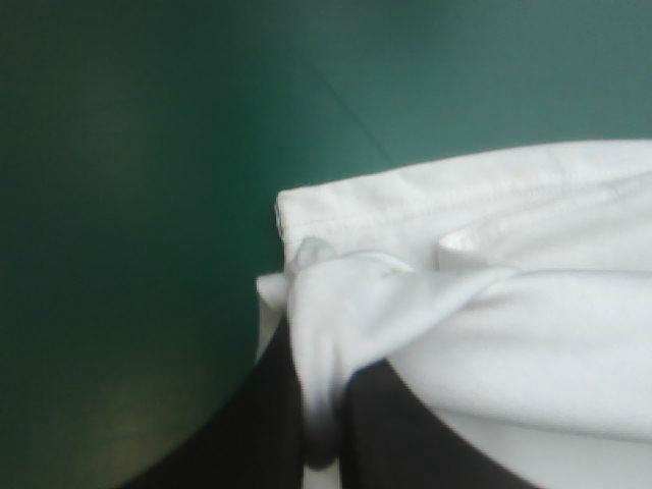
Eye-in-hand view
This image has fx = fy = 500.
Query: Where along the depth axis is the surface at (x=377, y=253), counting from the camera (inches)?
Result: 8.1 inches
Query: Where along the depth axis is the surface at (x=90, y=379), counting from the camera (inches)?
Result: 8.1 inches
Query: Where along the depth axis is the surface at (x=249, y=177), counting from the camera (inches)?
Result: 8.7 inches
